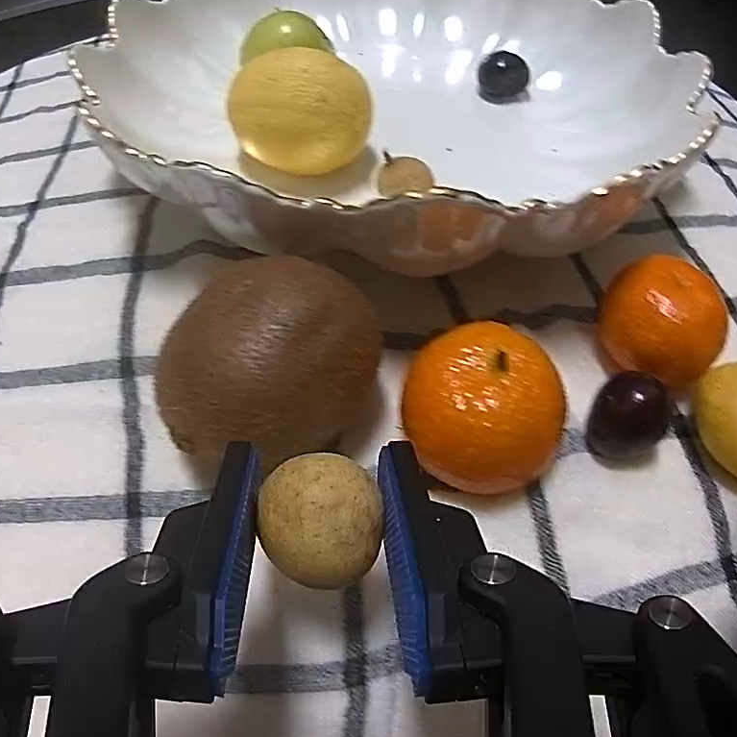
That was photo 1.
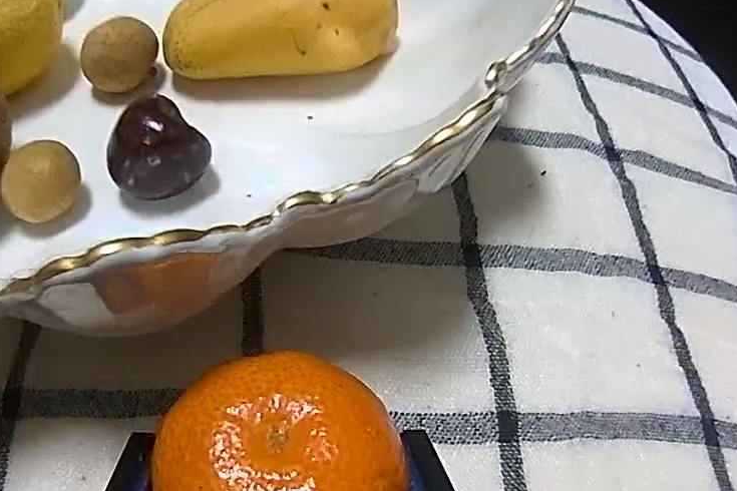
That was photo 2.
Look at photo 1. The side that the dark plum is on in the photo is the right.
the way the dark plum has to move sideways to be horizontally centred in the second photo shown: right.
